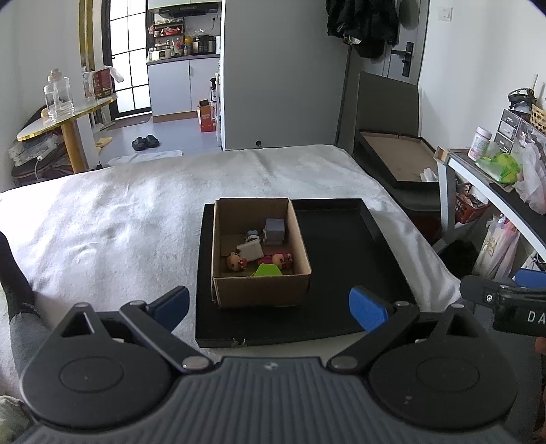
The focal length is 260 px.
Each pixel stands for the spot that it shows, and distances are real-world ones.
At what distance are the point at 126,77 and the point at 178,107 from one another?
0.918 m

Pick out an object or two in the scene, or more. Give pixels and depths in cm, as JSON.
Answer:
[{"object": "white block", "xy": [250, 251], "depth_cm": 45.2}, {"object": "open cardboard box", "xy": [260, 290], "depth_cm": 35.9}, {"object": "flat carton", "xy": [396, 157], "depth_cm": 86.1}, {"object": "black tray", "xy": [345, 273], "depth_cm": 47.0}, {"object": "grey-purple cube", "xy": [274, 230], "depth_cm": 47.6}, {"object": "white bedcover", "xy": [113, 218], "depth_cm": 56.3}]

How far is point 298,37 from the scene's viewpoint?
1296 millimetres

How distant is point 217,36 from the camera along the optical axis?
2.128 meters

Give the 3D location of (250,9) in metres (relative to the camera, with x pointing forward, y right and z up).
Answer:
(1.123, -0.116, 1.330)

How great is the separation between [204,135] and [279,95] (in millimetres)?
838

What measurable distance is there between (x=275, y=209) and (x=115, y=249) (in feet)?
1.170

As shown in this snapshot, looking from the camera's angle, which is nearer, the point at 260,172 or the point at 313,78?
the point at 260,172

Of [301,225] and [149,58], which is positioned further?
[149,58]

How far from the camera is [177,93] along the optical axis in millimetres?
2283

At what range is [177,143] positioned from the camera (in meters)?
1.978

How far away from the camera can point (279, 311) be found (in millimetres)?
402

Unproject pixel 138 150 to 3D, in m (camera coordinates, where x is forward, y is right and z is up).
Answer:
(1.857, -1.096, 0.649)

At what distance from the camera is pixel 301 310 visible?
0.407m

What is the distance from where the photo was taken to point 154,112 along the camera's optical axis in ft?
7.695

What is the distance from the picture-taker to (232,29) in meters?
1.196

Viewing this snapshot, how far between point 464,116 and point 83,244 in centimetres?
133.6

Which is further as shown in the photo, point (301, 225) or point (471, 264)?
point (471, 264)
